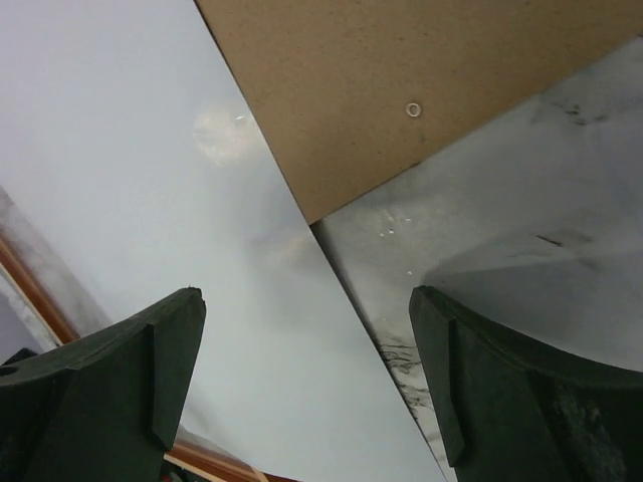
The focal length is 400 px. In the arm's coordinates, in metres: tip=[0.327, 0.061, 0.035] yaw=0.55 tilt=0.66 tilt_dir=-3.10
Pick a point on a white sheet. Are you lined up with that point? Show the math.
White sheet: pixel (137, 161)
Where the gripper would land if it went straight down: (342, 263)
Gap right in the picture: about -0.131 m
Gap up in the picture: about 0.020 m
Picture right, in the arm's axes = (cos(yaw), sin(yaw)) = (cos(0.55), sin(0.55)) = (0.853, 0.523)
Picture up, in the arm's axes = (-sin(yaw), cos(yaw)) = (-0.523, 0.853)
Move = gap right * picture right + gap up * picture up = -0.131 * (0.853, 0.523) + 0.020 * (-0.523, 0.853) = (-0.122, -0.051) m
Goal = tip + move = (0.327, 0.061) + (-0.122, -0.051) = (0.205, 0.010) m
Distance to move = sqrt((-0.122)^2 + (-0.051)^2) = 0.132 m
Lined up (within 0.02 m)? 0.132 >= 0.02, so no
